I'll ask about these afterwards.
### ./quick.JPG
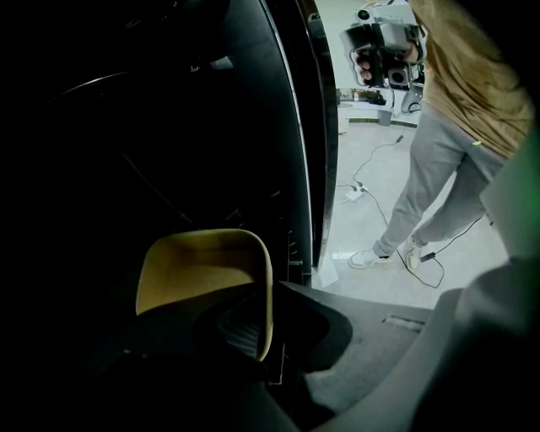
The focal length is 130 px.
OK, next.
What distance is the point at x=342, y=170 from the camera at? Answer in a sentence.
The range from the camera to the point at x=342, y=170 is 107.6cm.
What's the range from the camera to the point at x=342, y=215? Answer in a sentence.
In camera coordinates, the point at x=342, y=215 has a depth of 83.6cm.
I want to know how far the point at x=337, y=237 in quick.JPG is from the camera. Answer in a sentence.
The photo places the point at x=337, y=237 in quick.JPG at a depth of 76.1cm.
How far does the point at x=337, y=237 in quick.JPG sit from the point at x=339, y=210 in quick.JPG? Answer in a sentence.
In the real scene, the point at x=339, y=210 in quick.JPG and the point at x=337, y=237 in quick.JPG are separated by 22.0cm, point to point.
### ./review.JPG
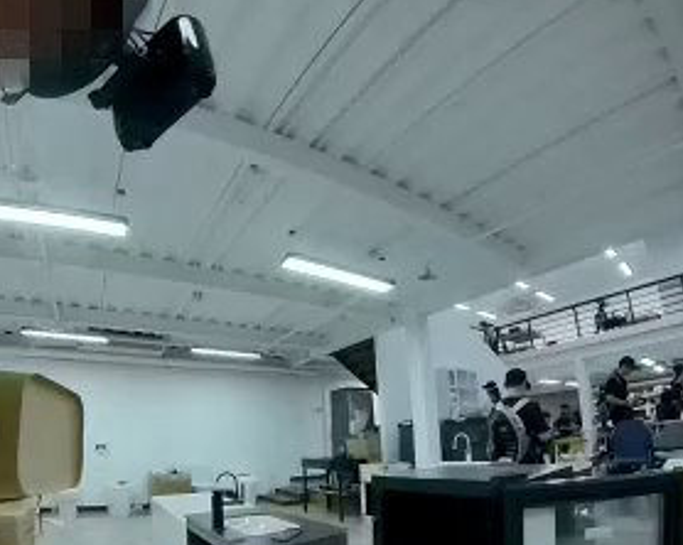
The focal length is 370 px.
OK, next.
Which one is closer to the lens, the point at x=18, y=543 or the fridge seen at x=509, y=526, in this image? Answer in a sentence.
Comparing the point at x=18, y=543 and the fridge seen at x=509, y=526, the smaller distance from the camera belongs to the fridge seen at x=509, y=526.
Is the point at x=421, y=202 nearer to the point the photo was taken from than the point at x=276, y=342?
Yep.
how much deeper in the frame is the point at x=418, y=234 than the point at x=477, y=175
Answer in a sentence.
From the camera, the point at x=418, y=234 is more distant than the point at x=477, y=175 by 74.9cm.
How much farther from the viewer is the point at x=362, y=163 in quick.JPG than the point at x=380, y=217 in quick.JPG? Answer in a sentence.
Along the optical axis, the point at x=362, y=163 in quick.JPG is offset behind the point at x=380, y=217 in quick.JPG by 32.6cm.
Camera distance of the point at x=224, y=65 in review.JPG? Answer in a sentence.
The range from the camera to the point at x=224, y=65 in review.JPG is 184.6cm.
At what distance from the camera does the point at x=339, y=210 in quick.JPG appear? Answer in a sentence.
Seen from the camera, the point at x=339, y=210 in quick.JPG lies at a depth of 86.4cm.
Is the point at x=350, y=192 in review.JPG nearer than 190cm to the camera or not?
Nope.
